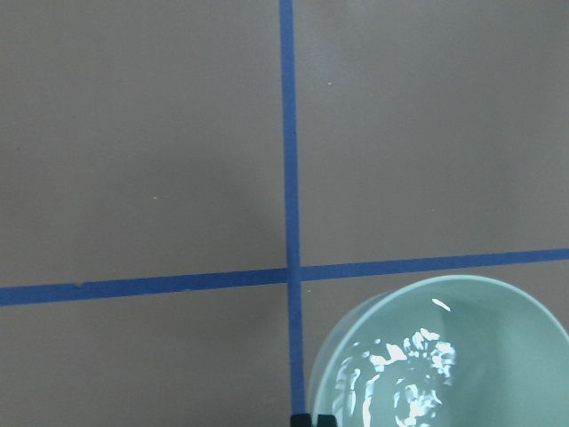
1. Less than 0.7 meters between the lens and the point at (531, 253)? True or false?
True.
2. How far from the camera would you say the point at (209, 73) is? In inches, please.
10.8 inches.
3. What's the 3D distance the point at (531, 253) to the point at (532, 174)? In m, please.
0.070 meters.
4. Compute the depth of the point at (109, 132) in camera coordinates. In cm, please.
25.2 centimeters.
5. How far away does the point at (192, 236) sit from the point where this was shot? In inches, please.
10.5 inches.
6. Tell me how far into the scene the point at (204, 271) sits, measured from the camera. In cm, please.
26.8 centimeters.
